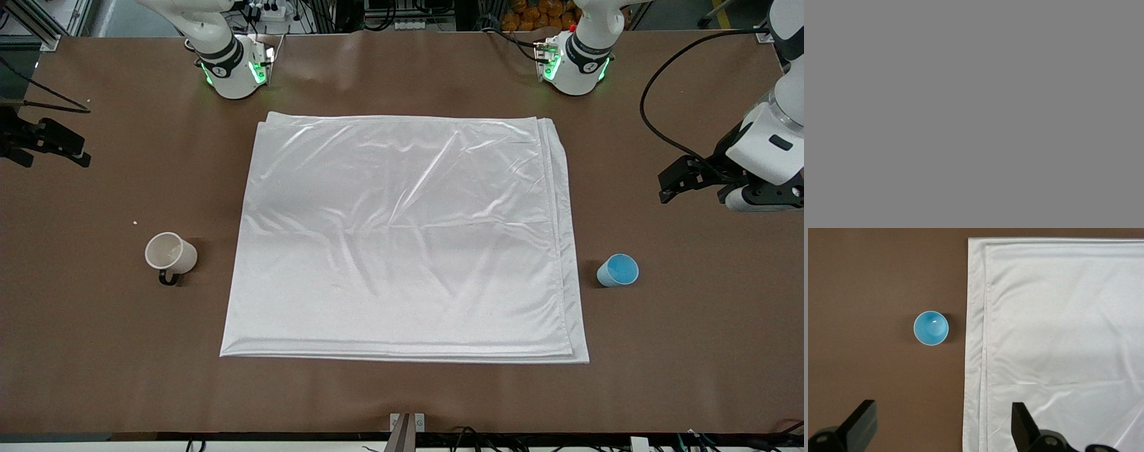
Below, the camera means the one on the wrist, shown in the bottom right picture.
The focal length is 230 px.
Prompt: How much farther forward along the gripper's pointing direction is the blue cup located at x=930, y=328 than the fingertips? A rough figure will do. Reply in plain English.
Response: The fingertips would draw level with the blue cup located at x=930, y=328 after a forward move of 43 cm.

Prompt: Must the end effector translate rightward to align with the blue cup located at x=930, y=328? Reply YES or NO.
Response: NO

